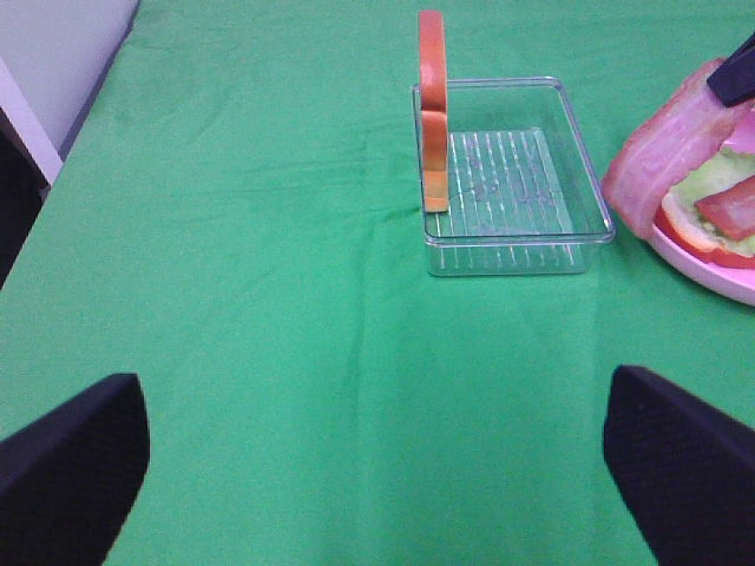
Query: Suppose a robot must pull the plate at column 735, row 283, not push it, so it lines up with the image centre. Which side of the plate at column 735, row 283 should the gripper hold, left or right?
Result: Left.
Query: Should a rope on the plate at column 735, row 283 be pulled leftwards to centre it in the frame?
Result: Yes.
